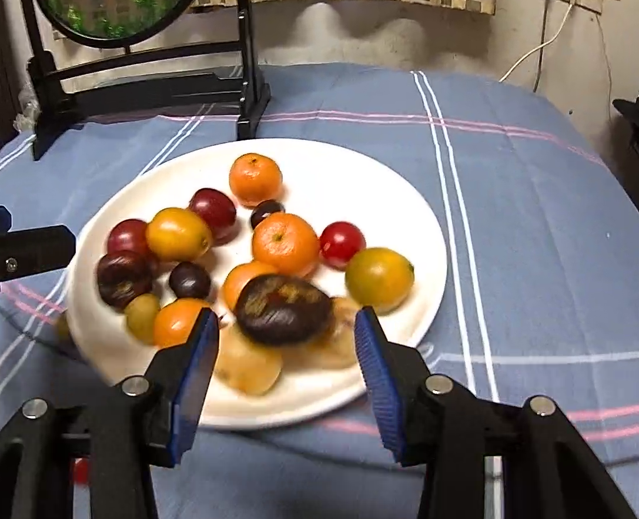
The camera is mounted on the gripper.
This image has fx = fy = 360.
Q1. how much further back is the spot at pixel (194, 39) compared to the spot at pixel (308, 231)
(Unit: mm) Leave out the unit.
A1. 691

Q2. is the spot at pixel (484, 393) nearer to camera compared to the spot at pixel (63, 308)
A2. yes

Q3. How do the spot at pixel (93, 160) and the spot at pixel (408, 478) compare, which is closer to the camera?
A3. spot at pixel (408, 478)

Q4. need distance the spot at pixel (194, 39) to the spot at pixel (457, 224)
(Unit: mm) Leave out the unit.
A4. 1035

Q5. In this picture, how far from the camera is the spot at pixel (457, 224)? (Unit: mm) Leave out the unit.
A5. 268

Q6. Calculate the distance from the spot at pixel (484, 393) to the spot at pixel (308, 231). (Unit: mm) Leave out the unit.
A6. 143

